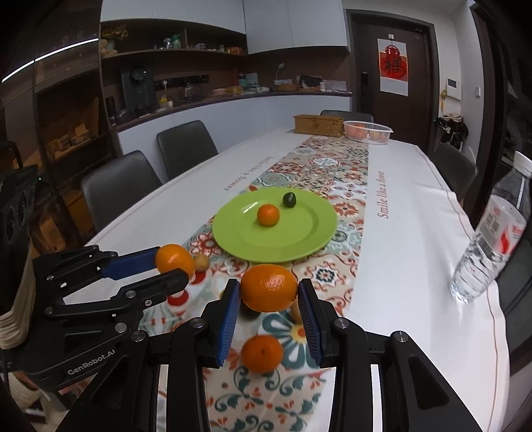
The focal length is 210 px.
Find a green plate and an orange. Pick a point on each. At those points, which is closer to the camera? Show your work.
Green plate: pixel (305, 227), depth ≈ 34.8 cm
Orange: pixel (268, 288), depth ≈ 11.5 cm
Compare the depths: 11.5 < 34.8
Closer: orange
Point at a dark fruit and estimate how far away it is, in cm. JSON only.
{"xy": [289, 200], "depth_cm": 39.5}
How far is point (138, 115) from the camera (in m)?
1.060
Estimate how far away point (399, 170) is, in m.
0.563
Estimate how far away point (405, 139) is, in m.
1.784
